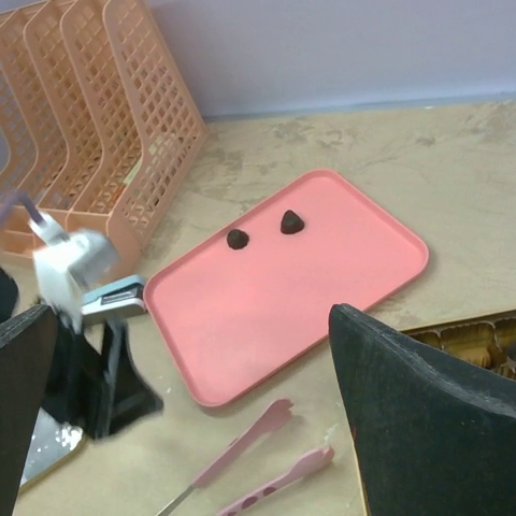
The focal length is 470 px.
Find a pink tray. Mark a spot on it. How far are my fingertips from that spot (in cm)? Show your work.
Where the fingertips would meet: at (190, 313), depth ≈ 15.0 cm
Pink tray: at (239, 303), depth ≈ 57.2 cm
Ahead = object depth - fingertip depth = 57.2 - 15.0 = 42.2 cm
Right of the fingertips ≈ 5.5 cm
Down from the fingertips ≈ 3.1 cm
Distance = √(ahead² + right² + down²) = √(42.2² + 5.5² + 3.1²) = 42.7 cm
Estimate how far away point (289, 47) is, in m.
0.679
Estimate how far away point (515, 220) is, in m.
0.492
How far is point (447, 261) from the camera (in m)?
0.496
